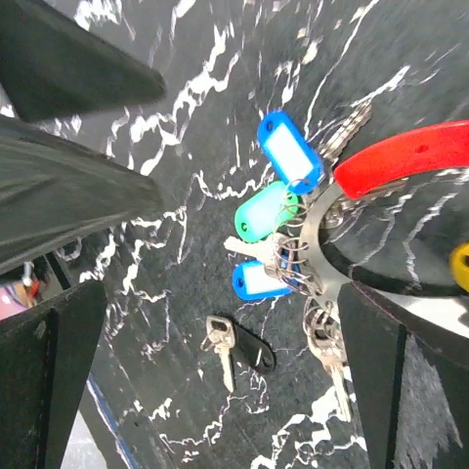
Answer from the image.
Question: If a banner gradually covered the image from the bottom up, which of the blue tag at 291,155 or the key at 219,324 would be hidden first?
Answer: the key

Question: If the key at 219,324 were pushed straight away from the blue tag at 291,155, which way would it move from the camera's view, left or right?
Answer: left

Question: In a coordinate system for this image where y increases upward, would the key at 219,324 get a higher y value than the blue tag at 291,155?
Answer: no

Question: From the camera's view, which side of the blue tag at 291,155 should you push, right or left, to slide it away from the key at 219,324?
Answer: left

